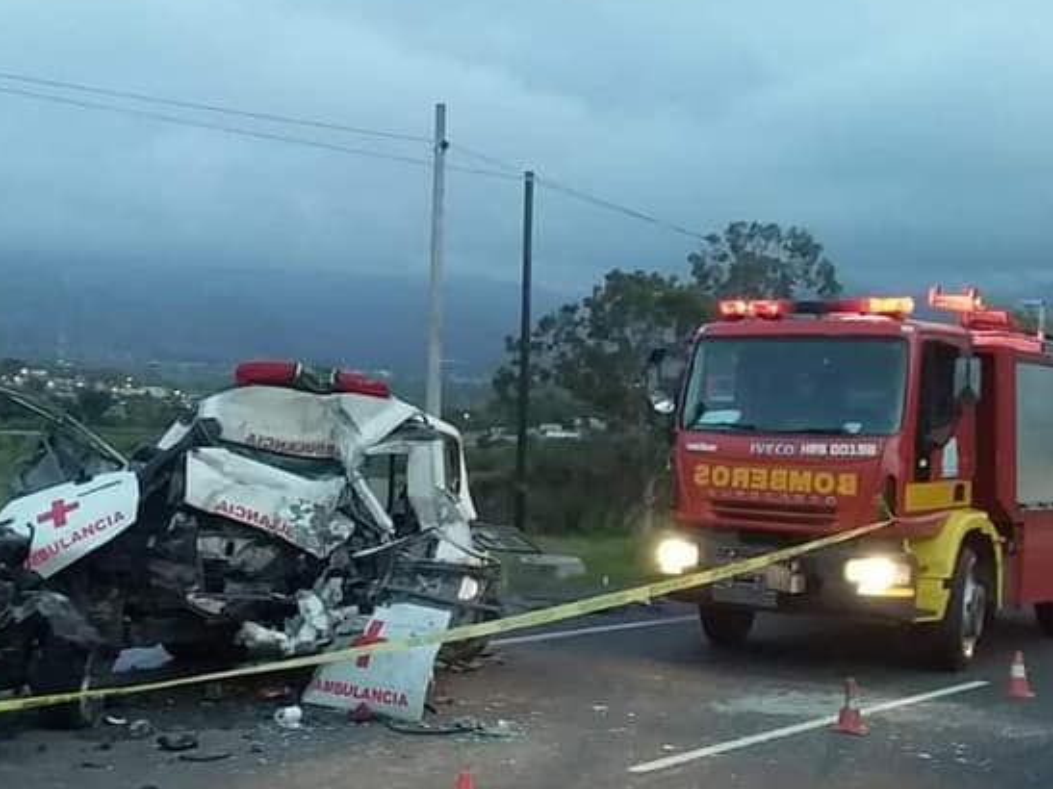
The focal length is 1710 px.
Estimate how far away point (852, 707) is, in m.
10.20
